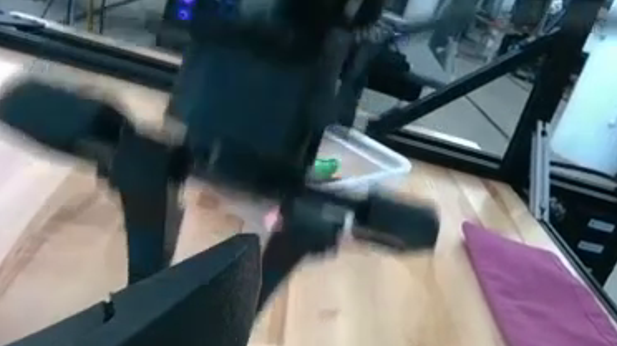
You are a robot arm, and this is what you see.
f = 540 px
* **point column 310, row 264 observed depth:** 18.4 inches
* **farther one between point column 355, row 217 and point column 599, row 229:** point column 599, row 229
* **more distant: point column 519, row 260 or point column 276, row 169:** point column 519, row 260
* **greater camera distance (point column 587, row 176, point column 516, row 273):** point column 587, row 176
